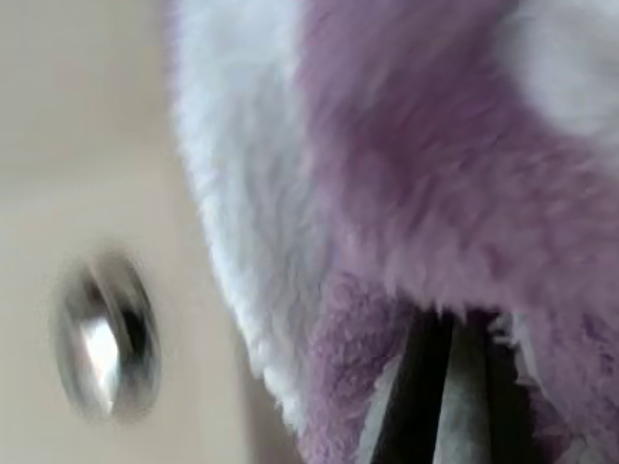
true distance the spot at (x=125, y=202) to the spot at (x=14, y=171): 0.078 meters
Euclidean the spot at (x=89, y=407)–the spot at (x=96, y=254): 0.075 meters
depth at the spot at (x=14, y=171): 0.459 meters
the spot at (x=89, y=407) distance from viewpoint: 0.450 meters
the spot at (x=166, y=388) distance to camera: 0.399 meters
